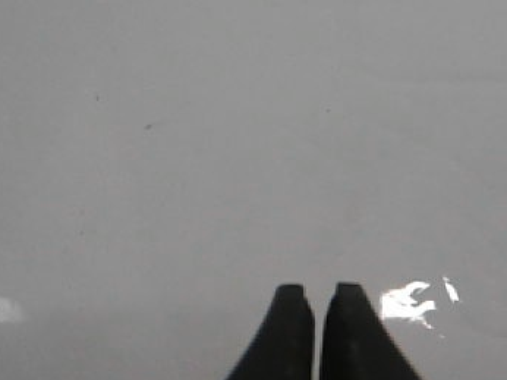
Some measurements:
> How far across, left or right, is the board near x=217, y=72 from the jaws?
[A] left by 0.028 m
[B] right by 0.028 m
A
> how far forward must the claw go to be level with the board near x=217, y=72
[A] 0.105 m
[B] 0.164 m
A
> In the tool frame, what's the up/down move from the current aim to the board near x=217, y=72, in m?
up by 0.014 m
